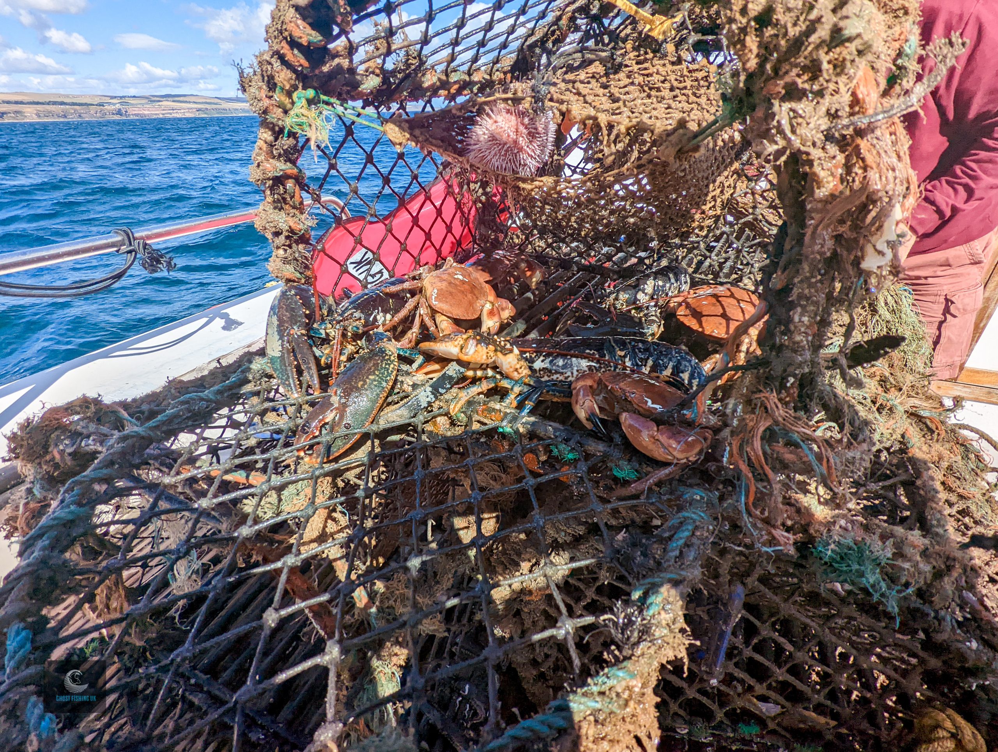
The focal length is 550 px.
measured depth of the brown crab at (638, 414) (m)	0.570
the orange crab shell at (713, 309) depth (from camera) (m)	0.809
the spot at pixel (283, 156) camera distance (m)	0.788
